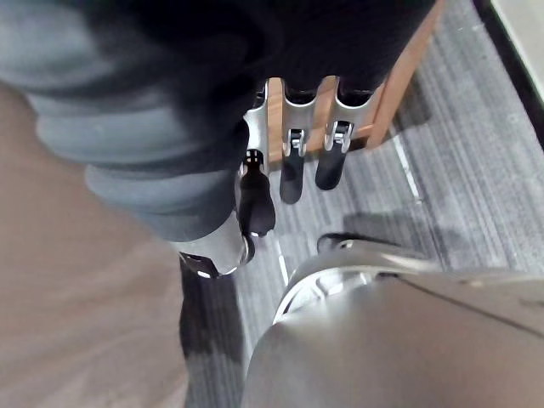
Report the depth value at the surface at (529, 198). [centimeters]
approximately 53cm

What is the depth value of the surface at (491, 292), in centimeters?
approximately 9cm

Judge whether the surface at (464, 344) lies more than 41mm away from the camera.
yes

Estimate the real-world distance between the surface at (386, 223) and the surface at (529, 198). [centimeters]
approximately 29cm

